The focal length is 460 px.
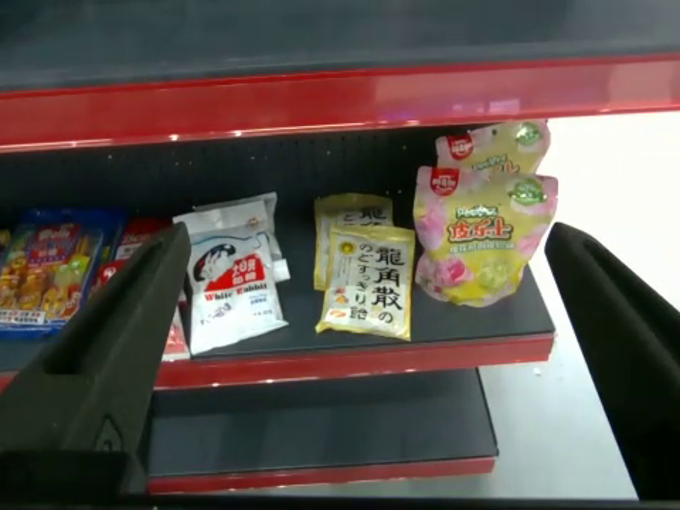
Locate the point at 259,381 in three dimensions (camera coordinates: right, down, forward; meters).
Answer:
(-0.113, 0.181, 0.661)

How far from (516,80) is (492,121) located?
31 millimetres

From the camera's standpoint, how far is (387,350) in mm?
648

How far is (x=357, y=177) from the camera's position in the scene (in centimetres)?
80.5

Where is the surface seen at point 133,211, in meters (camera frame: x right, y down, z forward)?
(-0.369, -0.077, 0.826)

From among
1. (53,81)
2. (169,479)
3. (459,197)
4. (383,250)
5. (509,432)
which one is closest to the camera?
(53,81)

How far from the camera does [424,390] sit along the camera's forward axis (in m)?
1.033

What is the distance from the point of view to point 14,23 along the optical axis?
1.223ft

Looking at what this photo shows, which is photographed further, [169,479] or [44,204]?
[169,479]

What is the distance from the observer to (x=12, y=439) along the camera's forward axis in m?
0.062

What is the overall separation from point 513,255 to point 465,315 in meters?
0.113

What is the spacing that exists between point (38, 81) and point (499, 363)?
635 mm

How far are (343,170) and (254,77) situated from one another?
484mm

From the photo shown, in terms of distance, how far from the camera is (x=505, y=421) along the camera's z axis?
1.060m

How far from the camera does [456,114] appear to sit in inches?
13.06

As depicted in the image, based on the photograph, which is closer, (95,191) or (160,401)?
(95,191)

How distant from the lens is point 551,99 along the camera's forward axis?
0.332 m

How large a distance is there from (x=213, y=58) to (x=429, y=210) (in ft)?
1.177

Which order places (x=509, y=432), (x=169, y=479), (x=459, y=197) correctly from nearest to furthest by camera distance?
(x=459, y=197) → (x=169, y=479) → (x=509, y=432)

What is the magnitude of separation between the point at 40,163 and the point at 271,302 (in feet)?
1.438

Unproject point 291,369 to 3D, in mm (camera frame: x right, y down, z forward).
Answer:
(-68, 160, 652)

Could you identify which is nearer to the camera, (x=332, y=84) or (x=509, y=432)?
(x=332, y=84)

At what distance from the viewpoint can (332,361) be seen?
0.651 m
